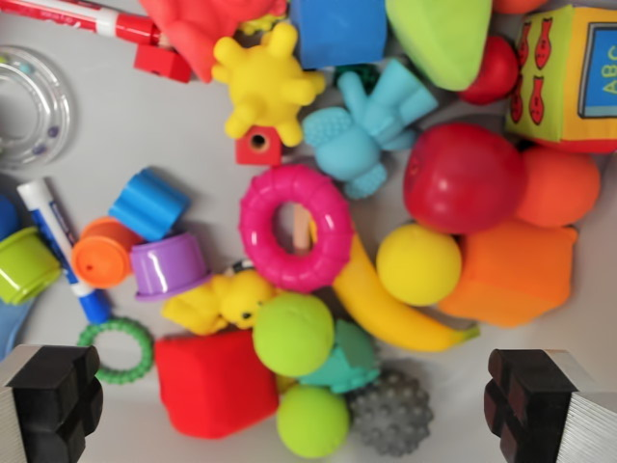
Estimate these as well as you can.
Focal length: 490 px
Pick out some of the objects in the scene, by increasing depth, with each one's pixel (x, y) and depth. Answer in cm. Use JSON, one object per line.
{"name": "blue rubber toy", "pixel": [332, 33], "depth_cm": 29.2}
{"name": "yellow knobby toy", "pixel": [268, 86], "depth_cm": 29.3}
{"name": "red apple", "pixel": [497, 76], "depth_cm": 31.0}
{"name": "red apple", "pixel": [460, 178], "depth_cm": 31.1}
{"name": "yellow knobby toy", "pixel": [265, 23], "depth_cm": 32.7}
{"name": "blue rubber toy", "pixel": [348, 144], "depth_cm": 33.0}
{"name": "green ball", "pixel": [293, 334], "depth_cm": 33.7}
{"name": "yellow ball", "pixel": [418, 265], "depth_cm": 34.4}
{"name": "blue rubber toy", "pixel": [147, 205], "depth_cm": 34.6}
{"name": "blue rubber toy", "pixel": [10, 224], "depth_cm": 34.7}
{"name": "pink toy ring", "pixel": [267, 191], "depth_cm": 34.8}
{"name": "purple toy cup", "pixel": [170, 267], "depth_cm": 34.9}
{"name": "blue marker", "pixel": [36, 195], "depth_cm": 35.9}
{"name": "blue rubber toy", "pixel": [350, 366], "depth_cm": 36.6}
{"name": "yellow toy banana", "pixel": [358, 286], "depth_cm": 36.9}
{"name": "yellow knobby toy", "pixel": [208, 308], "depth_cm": 37.7}
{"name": "blue rubber toy", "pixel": [12, 317], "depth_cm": 37.8}
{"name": "gray spiky ball", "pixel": [392, 415], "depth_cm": 38.2}
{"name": "green ball", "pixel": [312, 422], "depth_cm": 39.0}
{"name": "green ring", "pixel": [129, 326], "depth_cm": 40.7}

